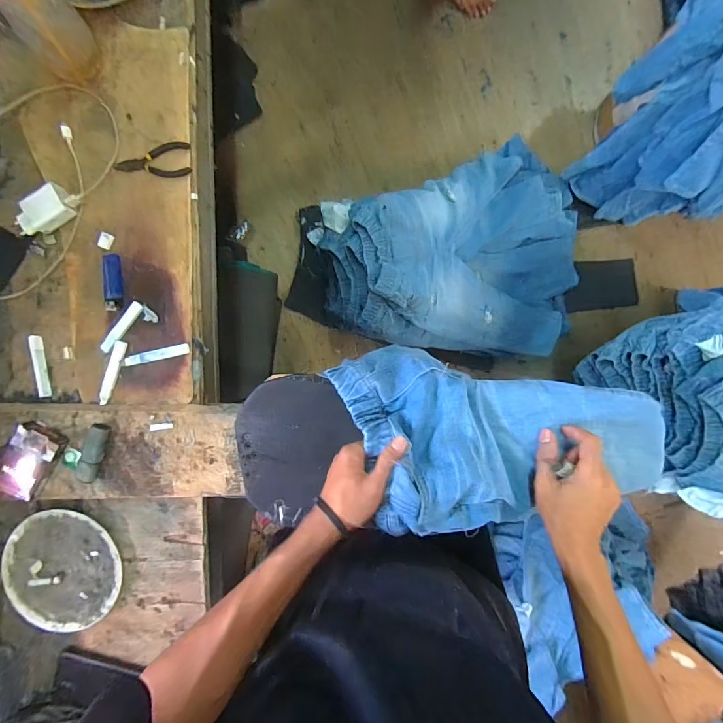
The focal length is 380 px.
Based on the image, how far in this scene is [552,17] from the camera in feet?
4.166

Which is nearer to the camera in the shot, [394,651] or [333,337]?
[394,651]

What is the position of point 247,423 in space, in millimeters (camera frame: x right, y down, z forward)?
(-153, 84, 510)

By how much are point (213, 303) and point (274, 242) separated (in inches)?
29.38

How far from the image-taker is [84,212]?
21.65 inches

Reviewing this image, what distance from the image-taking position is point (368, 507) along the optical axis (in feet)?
1.377

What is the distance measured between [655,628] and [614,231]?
3.849ft

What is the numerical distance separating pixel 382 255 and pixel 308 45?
0.950 meters

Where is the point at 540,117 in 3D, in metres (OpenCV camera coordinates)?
(0.609, -0.830, 1.296)

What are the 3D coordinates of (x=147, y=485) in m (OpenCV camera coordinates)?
(-0.299, 0.173, 0.530)

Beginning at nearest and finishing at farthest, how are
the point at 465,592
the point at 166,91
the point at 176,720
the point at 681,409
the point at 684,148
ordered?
1. the point at 176,720
2. the point at 465,592
3. the point at 166,91
4. the point at 681,409
5. the point at 684,148

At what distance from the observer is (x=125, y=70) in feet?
1.810

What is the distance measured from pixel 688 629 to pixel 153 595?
1.549 metres

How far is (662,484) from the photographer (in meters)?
0.823

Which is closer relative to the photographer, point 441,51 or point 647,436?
point 647,436

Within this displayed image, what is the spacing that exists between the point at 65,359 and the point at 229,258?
2.635 feet

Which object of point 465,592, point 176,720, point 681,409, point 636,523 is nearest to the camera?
point 176,720

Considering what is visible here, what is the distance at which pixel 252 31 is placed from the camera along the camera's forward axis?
1.334m

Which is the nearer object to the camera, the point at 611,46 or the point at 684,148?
the point at 684,148

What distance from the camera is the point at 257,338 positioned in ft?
4.060

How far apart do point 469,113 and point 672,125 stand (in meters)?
0.616

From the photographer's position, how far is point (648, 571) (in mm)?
1188

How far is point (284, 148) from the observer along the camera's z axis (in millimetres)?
1311
